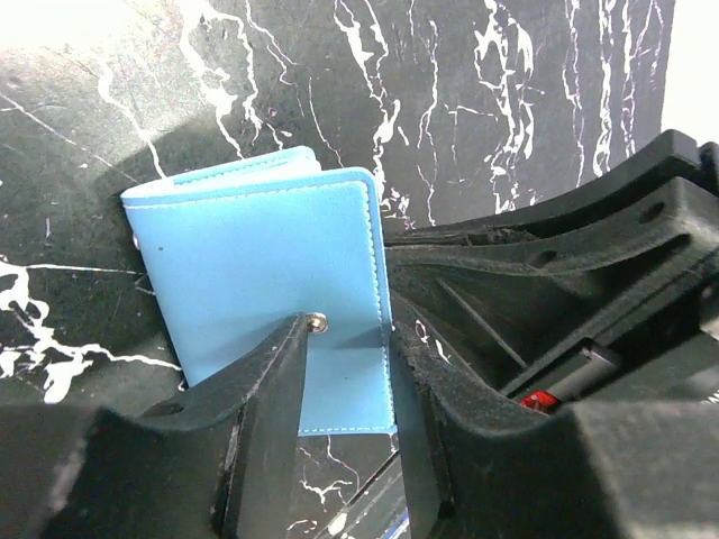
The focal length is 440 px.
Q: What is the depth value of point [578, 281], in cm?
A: 13.8
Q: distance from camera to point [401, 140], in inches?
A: 8.4
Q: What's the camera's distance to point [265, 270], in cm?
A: 14.4
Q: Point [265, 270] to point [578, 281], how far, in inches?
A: 3.9
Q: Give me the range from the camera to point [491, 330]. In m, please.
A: 0.167
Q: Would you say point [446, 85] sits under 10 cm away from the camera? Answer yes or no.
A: No.
